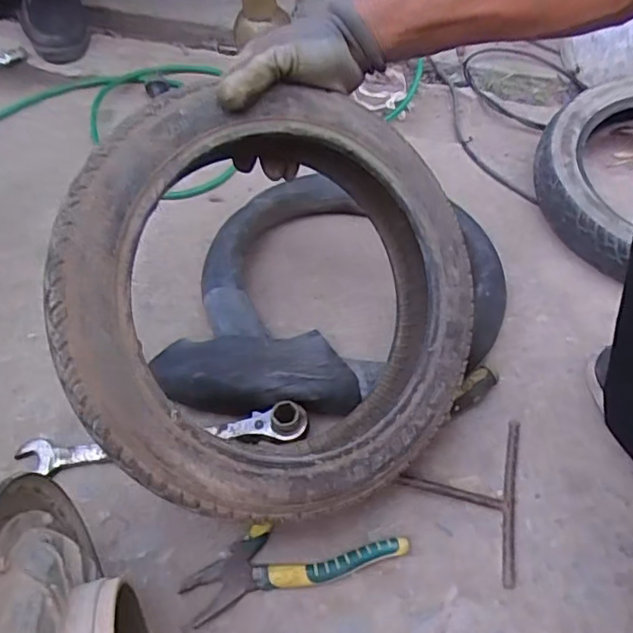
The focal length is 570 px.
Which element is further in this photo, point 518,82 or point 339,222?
point 518,82

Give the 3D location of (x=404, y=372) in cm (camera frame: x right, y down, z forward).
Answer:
(8.3, 5.3, 53.9)

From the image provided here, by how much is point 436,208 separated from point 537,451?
10.11 inches

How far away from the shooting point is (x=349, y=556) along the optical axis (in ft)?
1.59

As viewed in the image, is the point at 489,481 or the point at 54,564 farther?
the point at 489,481

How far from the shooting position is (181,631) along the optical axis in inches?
18.21

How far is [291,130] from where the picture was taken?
17.76 inches

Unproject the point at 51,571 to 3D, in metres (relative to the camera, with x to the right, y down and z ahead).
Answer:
(-0.143, 0.138, 0.309)

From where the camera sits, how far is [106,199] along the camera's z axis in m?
0.39

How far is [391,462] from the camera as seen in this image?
1.511ft

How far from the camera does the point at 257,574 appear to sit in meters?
0.47

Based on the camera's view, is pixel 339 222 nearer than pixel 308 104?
No

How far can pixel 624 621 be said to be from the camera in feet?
1.54

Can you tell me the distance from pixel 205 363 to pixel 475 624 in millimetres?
329

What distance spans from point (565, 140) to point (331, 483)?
558mm

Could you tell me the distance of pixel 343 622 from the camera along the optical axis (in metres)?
0.47

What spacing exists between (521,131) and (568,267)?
30.6cm

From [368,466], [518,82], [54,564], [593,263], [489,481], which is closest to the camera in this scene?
[54,564]

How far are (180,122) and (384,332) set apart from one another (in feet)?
1.07

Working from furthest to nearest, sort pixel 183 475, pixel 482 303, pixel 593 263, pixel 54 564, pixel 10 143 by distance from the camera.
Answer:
pixel 10 143
pixel 593 263
pixel 482 303
pixel 183 475
pixel 54 564

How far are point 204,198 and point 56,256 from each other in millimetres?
397

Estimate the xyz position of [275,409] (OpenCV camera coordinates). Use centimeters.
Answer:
(-3.7, 8.6, 52.9)

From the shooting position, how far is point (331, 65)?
0.45 meters
